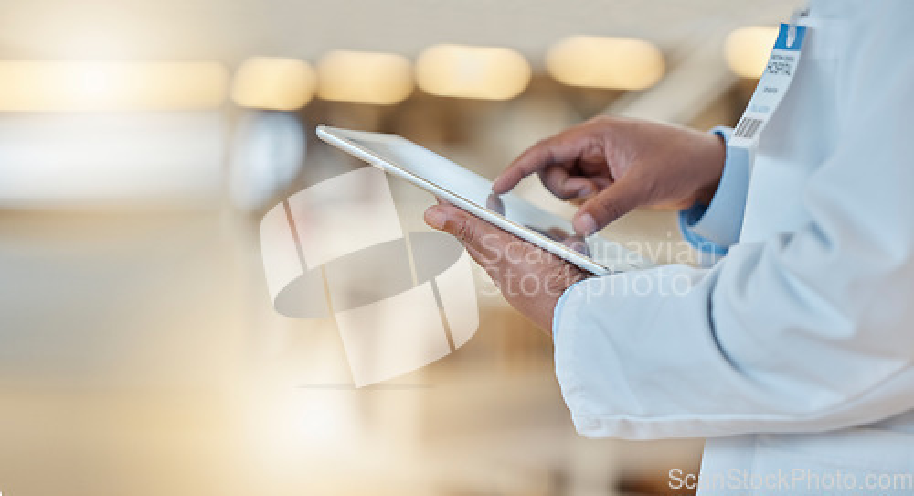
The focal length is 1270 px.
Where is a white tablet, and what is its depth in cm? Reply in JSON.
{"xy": [483, 200], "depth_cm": 84.6}
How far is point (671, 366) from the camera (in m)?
0.712
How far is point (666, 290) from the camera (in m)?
0.728
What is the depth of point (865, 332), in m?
0.663
